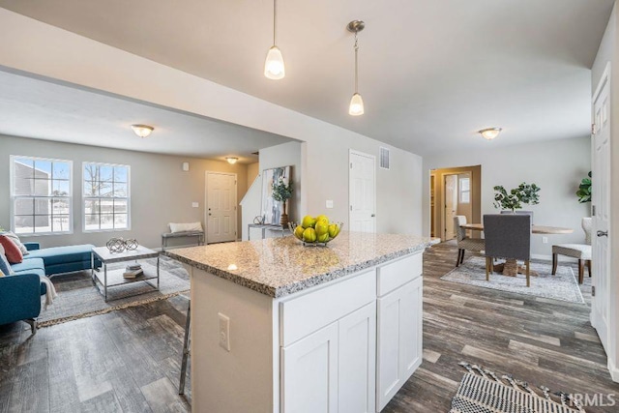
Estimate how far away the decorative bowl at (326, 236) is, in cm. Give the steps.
Edge pixels: (293, 233), (341, 230)
True size ≈ 29.2 cm
Size in the image = √((341 - 293)² + (233 - 230)²) = 48 px
Focal length ≈ 270 px
Distance = focal length · true size / size in the image = 270 · 29.2 / 48 = 164.2 cm
